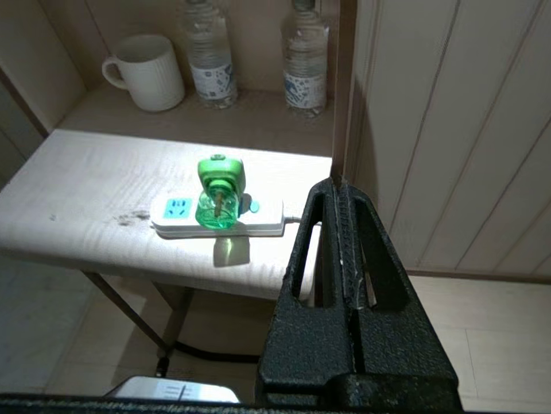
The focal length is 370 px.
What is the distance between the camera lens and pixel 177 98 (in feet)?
2.154

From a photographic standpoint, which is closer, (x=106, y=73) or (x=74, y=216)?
(x=74, y=216)

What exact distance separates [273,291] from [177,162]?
26.8 cm

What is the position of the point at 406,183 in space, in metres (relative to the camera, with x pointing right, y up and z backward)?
(0.309, 0.056, -0.858)

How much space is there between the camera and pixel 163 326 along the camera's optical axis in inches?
47.56

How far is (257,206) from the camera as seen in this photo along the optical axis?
46.4cm

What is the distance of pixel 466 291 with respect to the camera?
1190mm

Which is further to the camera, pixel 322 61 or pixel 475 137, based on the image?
pixel 475 137

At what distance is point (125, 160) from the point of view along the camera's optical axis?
1.951ft

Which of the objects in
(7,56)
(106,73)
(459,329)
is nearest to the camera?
(7,56)

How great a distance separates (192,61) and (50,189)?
28.4cm

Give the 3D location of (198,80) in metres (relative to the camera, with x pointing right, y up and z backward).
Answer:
(-0.123, 0.205, -0.615)

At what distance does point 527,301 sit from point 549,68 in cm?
85.9

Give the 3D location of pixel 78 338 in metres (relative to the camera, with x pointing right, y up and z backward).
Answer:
(-0.611, -0.412, -1.207)

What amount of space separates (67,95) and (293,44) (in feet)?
1.273

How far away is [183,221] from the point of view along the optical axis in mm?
465

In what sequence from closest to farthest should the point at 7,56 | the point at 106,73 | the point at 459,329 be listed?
the point at 7,56
the point at 106,73
the point at 459,329

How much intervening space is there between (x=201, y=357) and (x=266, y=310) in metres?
0.237

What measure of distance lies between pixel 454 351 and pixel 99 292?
3.830ft

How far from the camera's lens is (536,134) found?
69.0 cm

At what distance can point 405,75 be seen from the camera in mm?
630

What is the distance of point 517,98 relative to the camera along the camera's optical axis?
0.638 meters
